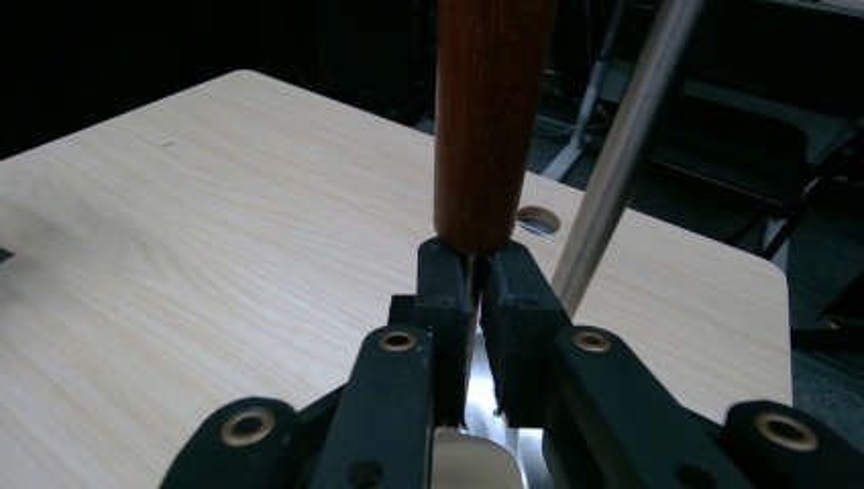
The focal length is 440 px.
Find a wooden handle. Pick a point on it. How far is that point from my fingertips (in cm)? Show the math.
Where the fingertips would meet: at (465, 278), depth: about 11.2 cm
Wooden handle: at (494, 31), depth: about 6.7 cm
Ahead = object depth - fingertip depth = 6.7 - 11.2 = -4.5 cm
Right of the fingertips: about 0.1 cm
Down from the fingertips: about -4.1 cm
Distance = sqrt(ahead^2 + right^2 + down^2) = sqrt((-4.5)^2 + 0.1^2 + (-4.1)^2) = 6.1 cm
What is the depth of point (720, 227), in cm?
149.5
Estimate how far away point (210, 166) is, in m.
0.521
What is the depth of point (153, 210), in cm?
45.7
